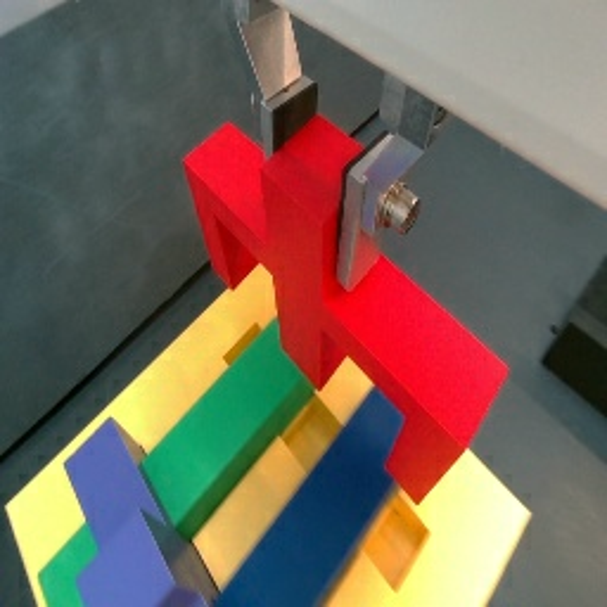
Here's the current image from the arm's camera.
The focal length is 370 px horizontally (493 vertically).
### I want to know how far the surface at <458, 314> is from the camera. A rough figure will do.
~13 in

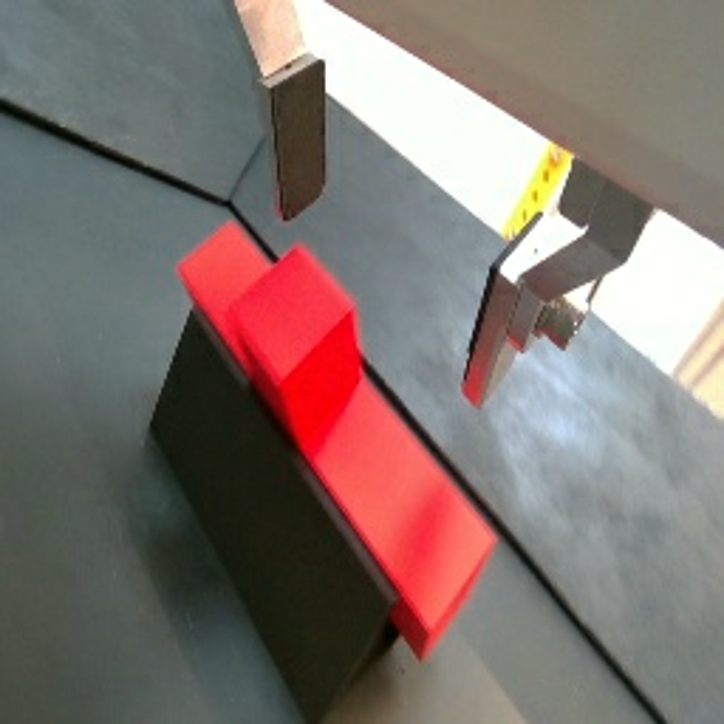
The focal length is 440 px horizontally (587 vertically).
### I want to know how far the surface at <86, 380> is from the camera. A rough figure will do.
~8 in

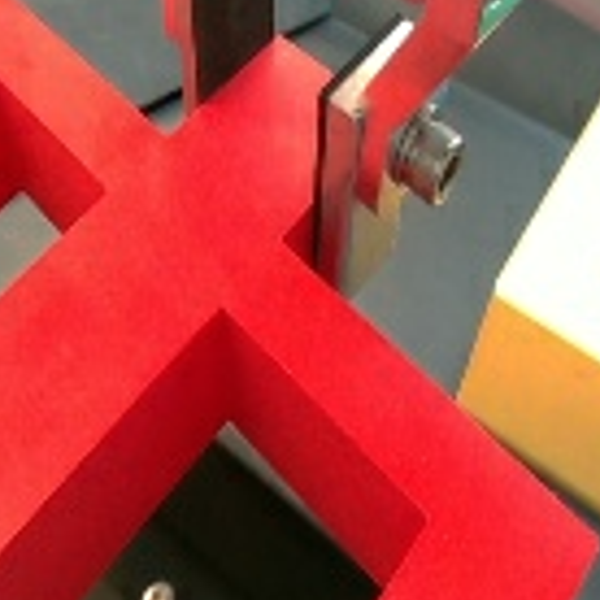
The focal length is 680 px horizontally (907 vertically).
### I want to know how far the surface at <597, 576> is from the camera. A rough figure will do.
~11 in

